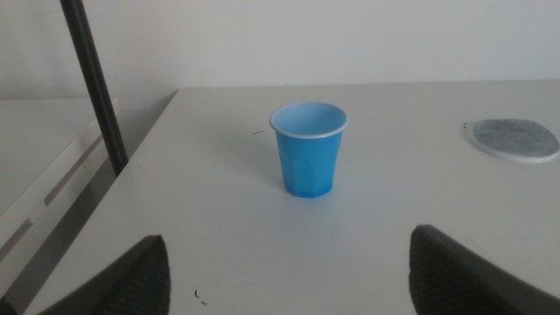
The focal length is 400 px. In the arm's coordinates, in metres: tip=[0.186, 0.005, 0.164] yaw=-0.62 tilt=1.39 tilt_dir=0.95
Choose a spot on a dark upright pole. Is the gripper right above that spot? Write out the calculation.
Dark upright pole: at (94, 83)
Going straight down, the gripper lands: below the image
Error right in the image ≈ -0.199 m
Error up in the image ≈ 0.316 m
Image right, in the arm's axes = (cos(yaw), sin(yaw)) = (cos(-0.62), sin(-0.62)) = (0.814, -0.581)
Image up, in the arm's axes = (-sin(yaw), cos(yaw)) = (0.581, 0.814)
Move = error right * image right + error up * image up = -0.199 * (0.814, -0.581) + 0.316 * (0.581, 0.814) = (0.022, 0.373) m
Target = tip + move = (0.186, 0.005) + (0.022, 0.373) = (0.208, 0.378) m
Distance to move = sqrt(0.022^2 + 0.373^2) = 0.374 m
Lined up (within 0.02 m)? 0.374 >= 0.02, so no
